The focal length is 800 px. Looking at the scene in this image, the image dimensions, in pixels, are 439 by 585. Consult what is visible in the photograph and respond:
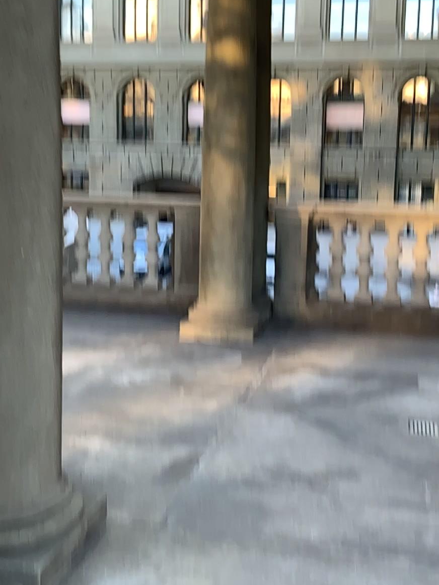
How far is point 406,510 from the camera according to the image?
311 centimetres

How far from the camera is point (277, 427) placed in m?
3.97

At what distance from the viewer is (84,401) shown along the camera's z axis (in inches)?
166

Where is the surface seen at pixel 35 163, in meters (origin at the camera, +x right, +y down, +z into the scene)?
(-0.60, -0.42, 2.58)

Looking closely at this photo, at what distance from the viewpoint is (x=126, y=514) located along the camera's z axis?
308 centimetres

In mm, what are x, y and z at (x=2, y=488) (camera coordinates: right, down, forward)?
(-727, 651, 2725)

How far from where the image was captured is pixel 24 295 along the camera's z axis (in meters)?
2.64

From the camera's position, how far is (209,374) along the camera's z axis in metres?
4.96

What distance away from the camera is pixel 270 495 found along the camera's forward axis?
10.7 ft

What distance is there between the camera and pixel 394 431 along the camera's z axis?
3878 millimetres

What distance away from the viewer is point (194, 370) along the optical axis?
16.4 ft

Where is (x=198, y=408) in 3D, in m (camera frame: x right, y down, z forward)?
(-0.11, 0.60, 4.23)
